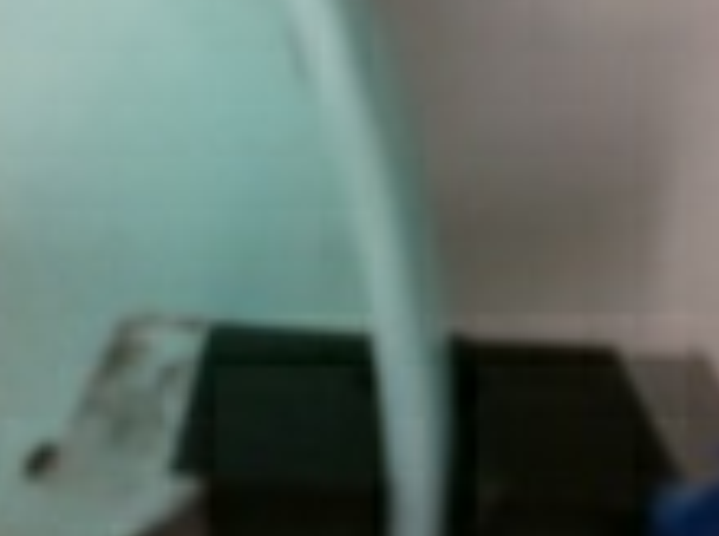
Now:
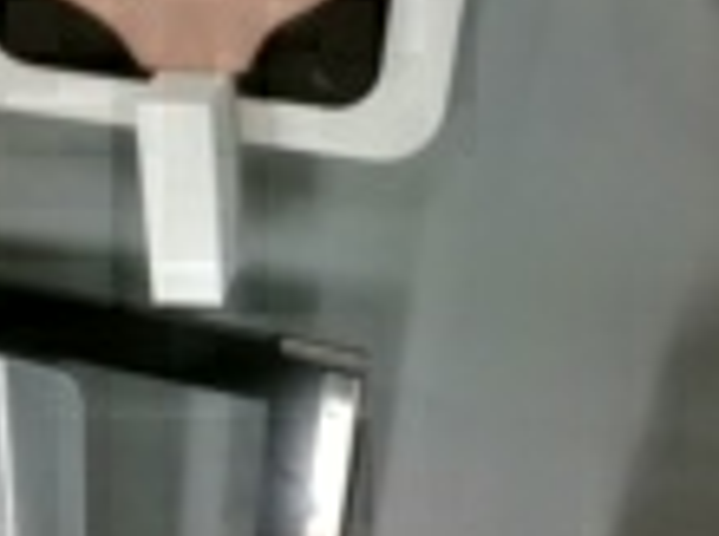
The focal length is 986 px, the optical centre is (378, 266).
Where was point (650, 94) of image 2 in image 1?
out of view
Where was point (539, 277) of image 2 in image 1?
out of view
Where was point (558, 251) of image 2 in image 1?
out of view
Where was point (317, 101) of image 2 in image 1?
out of view
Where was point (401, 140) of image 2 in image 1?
out of view
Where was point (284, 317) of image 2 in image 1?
out of view
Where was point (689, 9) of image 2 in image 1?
out of view
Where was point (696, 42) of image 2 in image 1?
out of view
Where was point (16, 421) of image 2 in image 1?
out of view
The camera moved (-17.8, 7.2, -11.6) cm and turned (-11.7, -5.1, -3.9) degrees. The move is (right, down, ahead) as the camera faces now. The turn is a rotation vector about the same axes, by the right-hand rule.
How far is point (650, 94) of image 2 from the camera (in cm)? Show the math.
Match in image 1: out of view, so can't triangulate
Estimated depth: about 31.4 cm
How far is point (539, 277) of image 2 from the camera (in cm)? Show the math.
Match in image 1: out of view, so can't triangulate
Estimated depth: about 34.3 cm
